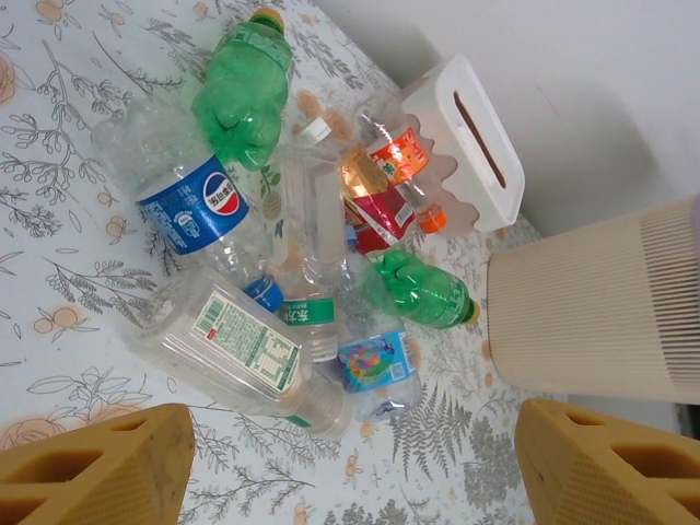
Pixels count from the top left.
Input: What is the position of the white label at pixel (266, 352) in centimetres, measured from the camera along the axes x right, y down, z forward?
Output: [-4.8, 5.5, 26.2]
